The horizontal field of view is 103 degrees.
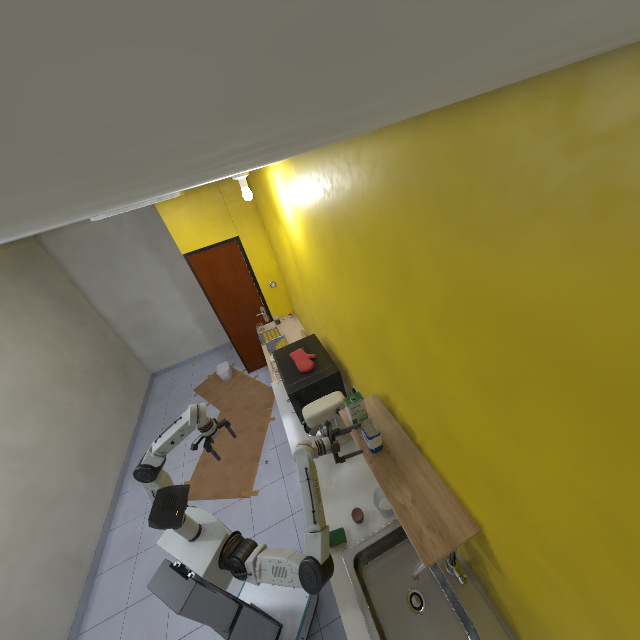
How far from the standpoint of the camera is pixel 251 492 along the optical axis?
8.482 feet

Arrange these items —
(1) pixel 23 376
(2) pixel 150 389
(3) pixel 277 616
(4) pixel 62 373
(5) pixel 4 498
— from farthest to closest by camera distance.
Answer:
(2) pixel 150 389, (4) pixel 62 373, (1) pixel 23 376, (5) pixel 4 498, (3) pixel 277 616

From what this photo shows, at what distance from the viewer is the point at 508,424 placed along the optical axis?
1.900 ft

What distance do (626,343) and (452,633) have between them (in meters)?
1.62

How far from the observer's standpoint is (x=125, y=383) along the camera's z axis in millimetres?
3833

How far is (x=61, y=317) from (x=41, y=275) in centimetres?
55.8

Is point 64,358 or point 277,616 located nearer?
point 277,616

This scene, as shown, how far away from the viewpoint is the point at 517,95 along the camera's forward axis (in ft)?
1.08

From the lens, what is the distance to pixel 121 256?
3.72m

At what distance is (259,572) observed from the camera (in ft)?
3.34

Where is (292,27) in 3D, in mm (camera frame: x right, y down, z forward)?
(-3, -37, 32)

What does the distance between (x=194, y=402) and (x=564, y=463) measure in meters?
4.26

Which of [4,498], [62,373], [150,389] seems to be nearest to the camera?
[4,498]

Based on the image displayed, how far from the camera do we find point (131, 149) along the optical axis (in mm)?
73

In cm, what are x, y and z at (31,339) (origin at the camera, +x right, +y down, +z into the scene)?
(-300.7, 20.3, 265.7)

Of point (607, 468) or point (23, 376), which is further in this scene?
point (23, 376)

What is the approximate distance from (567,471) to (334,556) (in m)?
1.33

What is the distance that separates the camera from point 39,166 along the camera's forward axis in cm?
6.2

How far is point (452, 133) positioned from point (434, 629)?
1.91m

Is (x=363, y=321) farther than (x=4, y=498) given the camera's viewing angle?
No

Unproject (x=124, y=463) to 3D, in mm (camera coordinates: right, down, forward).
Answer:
(-2430, 1784, 3170)

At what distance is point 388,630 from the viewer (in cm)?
119.6

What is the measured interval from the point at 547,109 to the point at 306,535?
4.269ft
